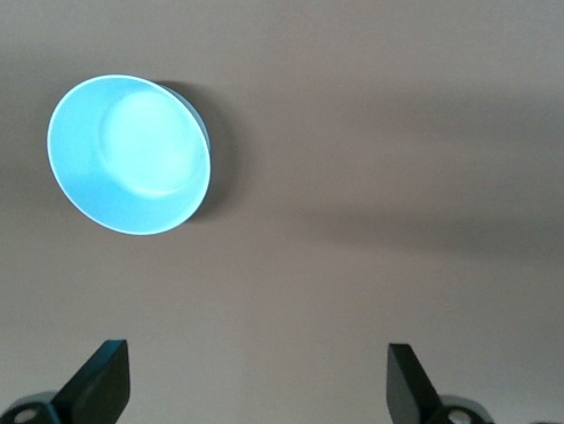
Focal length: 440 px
- Can you estimate how far the blue bowl near x=128, y=155 is from point x=12, y=210?
A. 12.9 centimeters
B. 27.4 centimeters
- A
- Who is nearer to the camera, point x=286, y=253 or point x=63, y=144?
A. point x=286, y=253
B. point x=63, y=144
- B
- Is the blue bowl near x=128, y=155 more than 20 centimeters from where the picture was taken?
A. Yes
B. No
- A
- Which one is more distant from the lens: point x=335, y=403 or point x=128, y=92?
A. point x=128, y=92
B. point x=335, y=403
- B
- How far is point x=9, y=416 from me, looking through this camera?
A. 5.4 centimeters
B. 10.7 centimeters
C. 2.7 centimeters
D. 1.4 centimeters
- B
- Please tell me whether point x=12, y=210 or point x=239, y=26 is farther from the camera.
A. point x=12, y=210
B. point x=239, y=26
- A
- What distance separates point x=9, y=416 from point x=239, y=26?
A. 27.8 centimeters
B. 98.7 centimeters
C. 42.4 centimeters
D. 64.7 centimeters
- A
